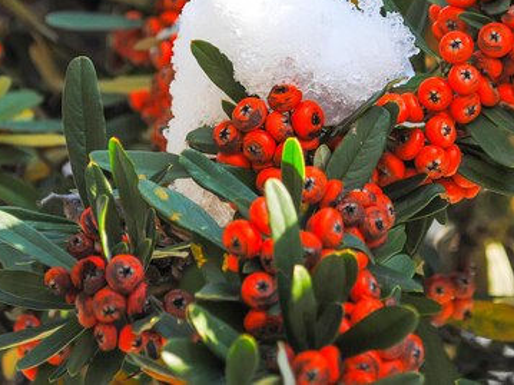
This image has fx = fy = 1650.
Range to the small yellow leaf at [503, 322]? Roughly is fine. Around 38 cm.
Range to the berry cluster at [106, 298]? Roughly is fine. Around 27 cm.
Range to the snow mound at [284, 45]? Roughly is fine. Around 30 cm.
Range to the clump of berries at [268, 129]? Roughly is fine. Around 29 cm.
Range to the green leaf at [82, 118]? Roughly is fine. Around 31 cm.
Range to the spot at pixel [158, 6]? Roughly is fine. Around 42 cm.
